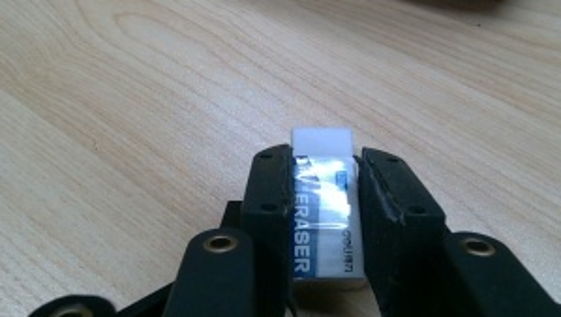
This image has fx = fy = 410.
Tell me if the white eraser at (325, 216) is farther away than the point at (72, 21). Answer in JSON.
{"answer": false}

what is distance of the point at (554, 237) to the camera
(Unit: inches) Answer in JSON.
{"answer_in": 4.3}

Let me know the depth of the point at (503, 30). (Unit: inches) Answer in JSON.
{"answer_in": 5.9}

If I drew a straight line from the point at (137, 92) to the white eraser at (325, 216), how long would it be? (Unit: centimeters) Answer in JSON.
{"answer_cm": 8.0}

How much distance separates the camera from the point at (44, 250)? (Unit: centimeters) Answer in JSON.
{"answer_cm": 10.7}

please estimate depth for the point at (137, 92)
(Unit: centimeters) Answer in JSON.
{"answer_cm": 13.5}

